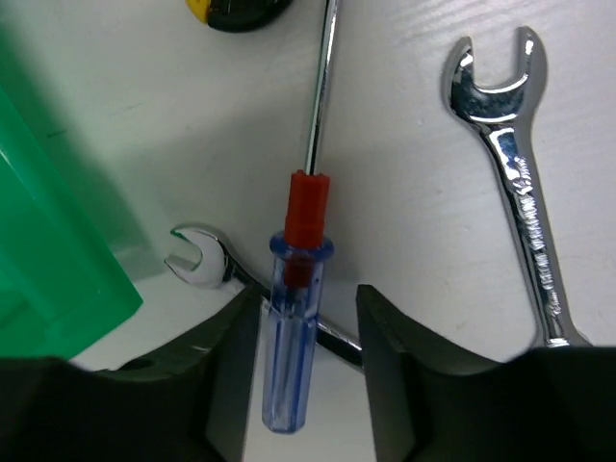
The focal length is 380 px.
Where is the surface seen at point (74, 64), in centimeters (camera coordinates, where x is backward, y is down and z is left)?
(-12.8, -5.8, 8.1)

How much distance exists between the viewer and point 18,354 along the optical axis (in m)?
0.125

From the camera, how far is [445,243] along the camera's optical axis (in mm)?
145

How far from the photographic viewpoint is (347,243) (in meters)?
0.149

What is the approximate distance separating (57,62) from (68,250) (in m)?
0.065

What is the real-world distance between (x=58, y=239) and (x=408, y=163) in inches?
4.68

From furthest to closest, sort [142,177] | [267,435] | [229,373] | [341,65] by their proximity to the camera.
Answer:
[267,435], [142,177], [341,65], [229,373]

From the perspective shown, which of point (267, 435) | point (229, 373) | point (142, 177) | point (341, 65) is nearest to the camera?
point (229, 373)

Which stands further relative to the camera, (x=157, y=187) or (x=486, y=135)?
(x=157, y=187)

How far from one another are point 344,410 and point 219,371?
138 millimetres

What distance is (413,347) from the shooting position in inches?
3.27

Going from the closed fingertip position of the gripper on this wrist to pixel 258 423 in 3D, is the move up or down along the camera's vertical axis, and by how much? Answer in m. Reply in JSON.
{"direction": "down", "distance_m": 0.083}

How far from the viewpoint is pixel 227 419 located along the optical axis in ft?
0.287

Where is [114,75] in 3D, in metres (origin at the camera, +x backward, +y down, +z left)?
(-0.128, -0.054, 0.068)

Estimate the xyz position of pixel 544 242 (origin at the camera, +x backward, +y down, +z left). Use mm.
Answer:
(-139, 3, -86)

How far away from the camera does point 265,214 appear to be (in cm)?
14.7

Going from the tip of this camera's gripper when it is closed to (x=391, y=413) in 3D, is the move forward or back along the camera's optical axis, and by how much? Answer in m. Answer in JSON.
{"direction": "back", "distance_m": 0.068}

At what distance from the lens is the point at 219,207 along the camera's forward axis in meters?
0.148

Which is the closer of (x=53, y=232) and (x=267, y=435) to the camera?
(x=53, y=232)

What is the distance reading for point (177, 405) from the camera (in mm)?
57

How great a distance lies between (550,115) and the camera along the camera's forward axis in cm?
11.9

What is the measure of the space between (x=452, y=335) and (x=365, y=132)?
3.85 inches

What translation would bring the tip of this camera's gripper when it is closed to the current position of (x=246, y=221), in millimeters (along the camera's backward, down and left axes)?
(-1, -28, 24)

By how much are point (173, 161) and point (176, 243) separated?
1.41 inches

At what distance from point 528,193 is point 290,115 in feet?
0.286

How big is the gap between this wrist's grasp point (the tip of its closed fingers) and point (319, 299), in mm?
5
